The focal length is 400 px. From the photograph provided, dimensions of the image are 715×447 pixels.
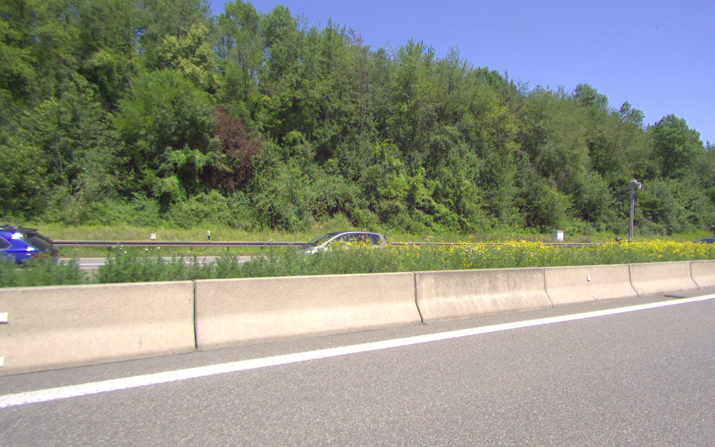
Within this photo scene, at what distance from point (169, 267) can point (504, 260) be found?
6479mm

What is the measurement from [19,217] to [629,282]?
103 ft

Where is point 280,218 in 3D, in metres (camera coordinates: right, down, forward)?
(-6.30, -0.37, 33.03)

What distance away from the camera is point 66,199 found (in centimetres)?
2824

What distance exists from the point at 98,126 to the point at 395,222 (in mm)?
26580

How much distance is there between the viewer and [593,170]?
66896mm

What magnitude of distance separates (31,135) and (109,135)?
20.8ft

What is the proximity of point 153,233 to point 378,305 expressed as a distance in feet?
63.8

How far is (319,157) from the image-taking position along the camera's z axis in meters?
47.9

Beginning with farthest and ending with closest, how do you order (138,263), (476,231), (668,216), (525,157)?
(668,216) > (525,157) > (476,231) > (138,263)

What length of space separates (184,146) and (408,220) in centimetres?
2088

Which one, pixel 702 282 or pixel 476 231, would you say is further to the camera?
pixel 476 231

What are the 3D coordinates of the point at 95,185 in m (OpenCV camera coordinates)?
(-18.60, -2.58, 28.88)

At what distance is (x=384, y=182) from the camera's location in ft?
139

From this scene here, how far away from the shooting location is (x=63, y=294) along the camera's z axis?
437 centimetres

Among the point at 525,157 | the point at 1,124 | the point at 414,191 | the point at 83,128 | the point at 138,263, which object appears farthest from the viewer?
the point at 525,157

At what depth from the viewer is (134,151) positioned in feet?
98.8

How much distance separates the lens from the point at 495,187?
47976mm

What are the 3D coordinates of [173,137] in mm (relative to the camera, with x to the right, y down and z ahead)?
(-14350, -6459, 31781)

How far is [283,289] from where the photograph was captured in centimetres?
567

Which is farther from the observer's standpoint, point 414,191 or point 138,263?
point 414,191

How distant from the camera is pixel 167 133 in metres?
31.6
